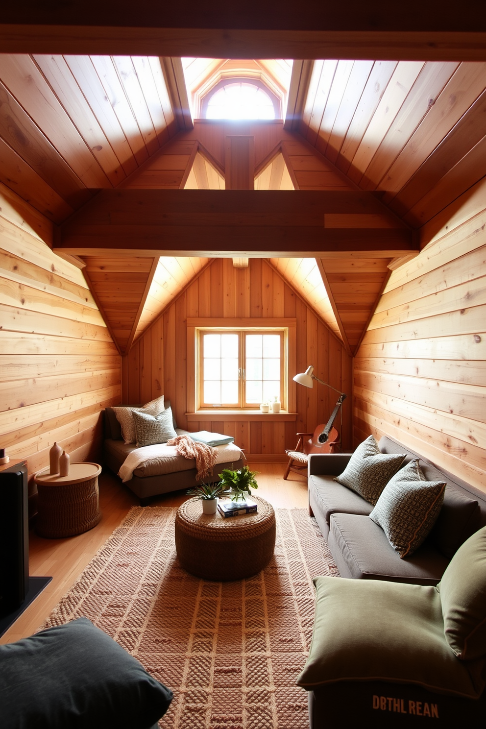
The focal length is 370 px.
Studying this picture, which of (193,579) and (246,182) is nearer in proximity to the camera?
(193,579)

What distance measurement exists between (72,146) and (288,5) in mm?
1696

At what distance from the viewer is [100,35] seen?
1331mm

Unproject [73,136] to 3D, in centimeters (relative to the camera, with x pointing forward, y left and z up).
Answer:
(238, 107, 145)

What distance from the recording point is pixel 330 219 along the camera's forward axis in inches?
116

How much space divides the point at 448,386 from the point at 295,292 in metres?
2.82

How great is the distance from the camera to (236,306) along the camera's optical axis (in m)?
4.95

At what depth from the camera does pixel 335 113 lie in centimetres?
265

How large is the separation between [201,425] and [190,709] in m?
3.54

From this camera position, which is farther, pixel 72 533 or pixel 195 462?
pixel 195 462

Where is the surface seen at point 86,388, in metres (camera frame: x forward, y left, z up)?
(3.83, 1.60, -0.25)

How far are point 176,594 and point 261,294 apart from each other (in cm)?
363

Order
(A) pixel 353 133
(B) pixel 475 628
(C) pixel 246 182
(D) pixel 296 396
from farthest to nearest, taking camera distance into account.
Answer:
(D) pixel 296 396 → (C) pixel 246 182 → (A) pixel 353 133 → (B) pixel 475 628

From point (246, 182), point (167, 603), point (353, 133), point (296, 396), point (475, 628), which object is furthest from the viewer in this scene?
point (296, 396)

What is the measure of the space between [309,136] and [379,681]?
3507 millimetres

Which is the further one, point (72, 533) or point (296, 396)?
point (296, 396)

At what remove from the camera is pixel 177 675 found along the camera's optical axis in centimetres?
163

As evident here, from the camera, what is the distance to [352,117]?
2.52 metres

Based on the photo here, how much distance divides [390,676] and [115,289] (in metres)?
3.70

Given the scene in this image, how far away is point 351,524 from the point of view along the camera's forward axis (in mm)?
2227

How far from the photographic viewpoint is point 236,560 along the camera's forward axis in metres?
2.28

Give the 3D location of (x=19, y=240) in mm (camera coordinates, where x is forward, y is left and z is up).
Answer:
(2562, 1530, 849)

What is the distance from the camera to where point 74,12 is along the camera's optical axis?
1294 mm
